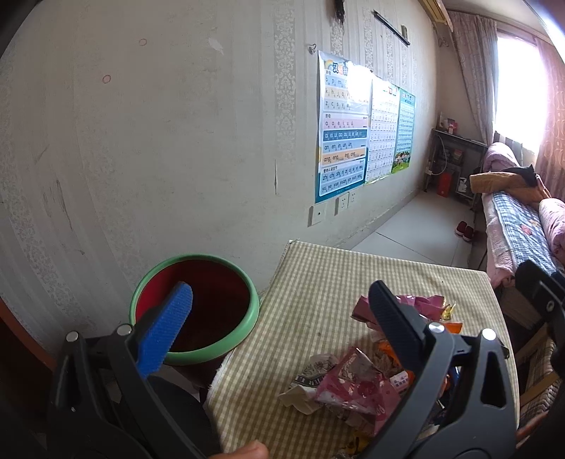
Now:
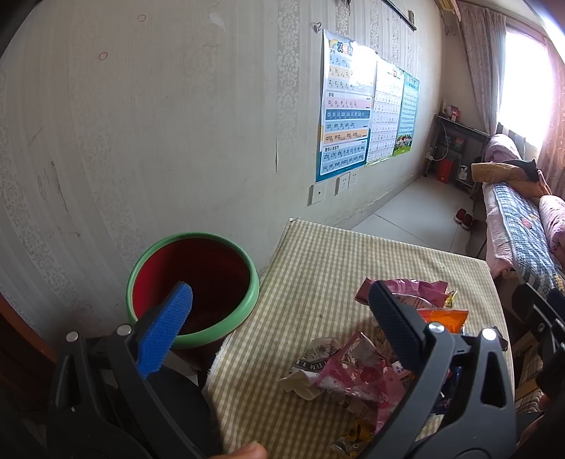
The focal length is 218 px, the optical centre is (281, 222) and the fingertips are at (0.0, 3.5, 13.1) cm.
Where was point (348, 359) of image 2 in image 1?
[345, 374]
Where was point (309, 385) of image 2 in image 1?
[308, 400]
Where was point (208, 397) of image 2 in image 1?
[209, 411]
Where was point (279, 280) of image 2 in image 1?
[279, 300]
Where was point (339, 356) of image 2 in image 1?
[336, 371]
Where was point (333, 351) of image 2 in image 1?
[330, 367]
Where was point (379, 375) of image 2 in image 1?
[376, 389]
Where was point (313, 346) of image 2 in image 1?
[312, 362]
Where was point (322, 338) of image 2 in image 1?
[320, 355]
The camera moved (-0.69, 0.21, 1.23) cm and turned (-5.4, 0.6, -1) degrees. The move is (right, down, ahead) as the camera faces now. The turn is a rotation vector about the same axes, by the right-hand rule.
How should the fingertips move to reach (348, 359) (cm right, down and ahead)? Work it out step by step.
Match in image 1: (345, 374)
Lens distortion: too large to triangulate
Depth ≈ 19.9 cm
Right of the camera ≈ 7.5 cm
Down from the camera ≈ 15.4 cm
From the fingertips = (right, down, depth) − fingertips = (7.5, 15.4, 19.9) − (0.0, 3.5, 13.1) = (7.5, 11.9, 6.8) cm
Would the fingertips close on that exact spot? no
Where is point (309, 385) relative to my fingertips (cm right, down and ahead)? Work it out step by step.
Match in image 1: (308, 400)
Lens distortion: too large to triangulate
Depth ≈ 20.1 cm
Right of the camera ≈ 3.3 cm
Down from the camera ≈ 19.2 cm
From the fingertips = (right, down, depth) − fingertips = (3.3, 19.2, 20.1) − (0.0, 3.5, 13.1) = (3.3, 15.7, 7.0) cm
Would the fingertips close on that exact spot? no
